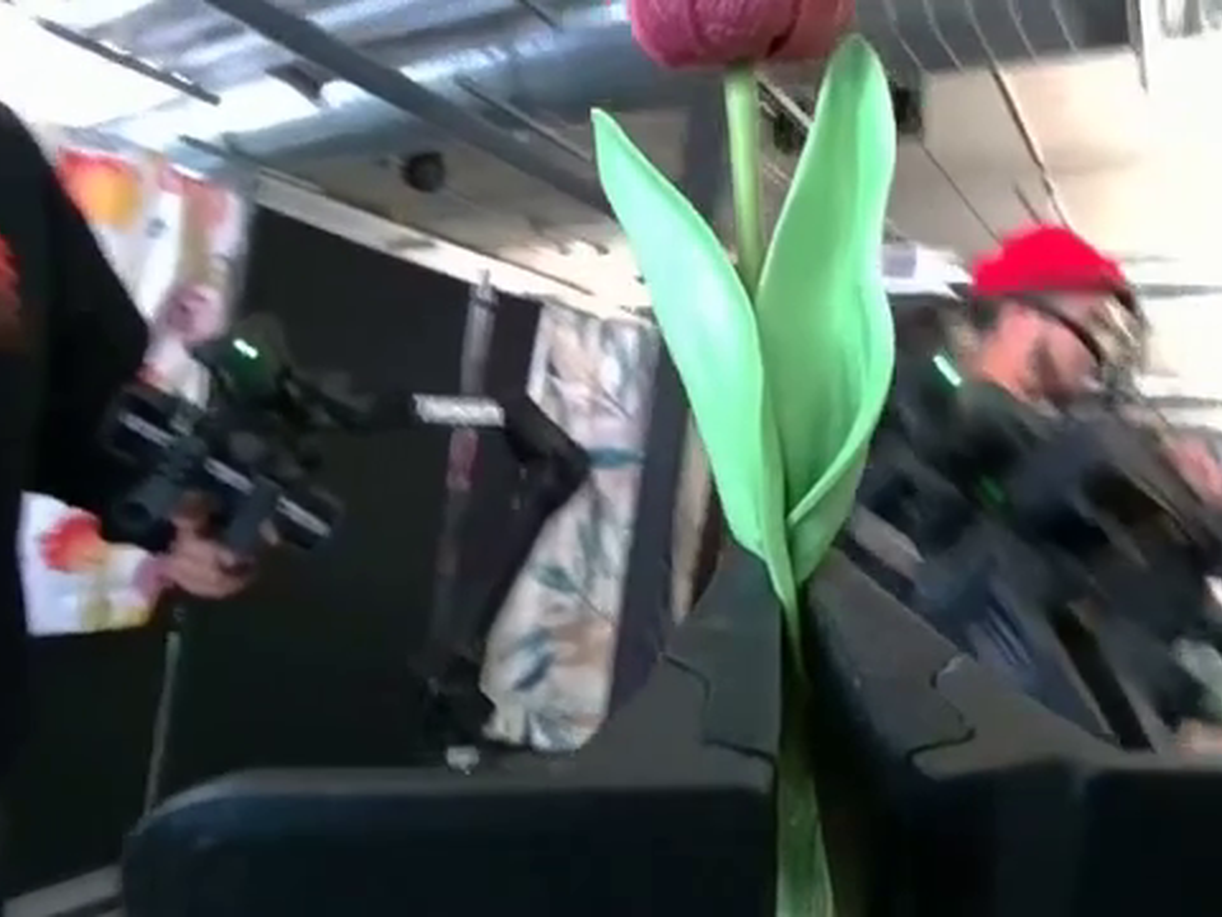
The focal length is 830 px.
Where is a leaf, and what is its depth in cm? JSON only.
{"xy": [821, 301], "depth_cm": 10.1}
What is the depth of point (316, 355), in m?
2.33
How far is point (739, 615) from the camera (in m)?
0.08
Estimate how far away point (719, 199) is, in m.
0.75
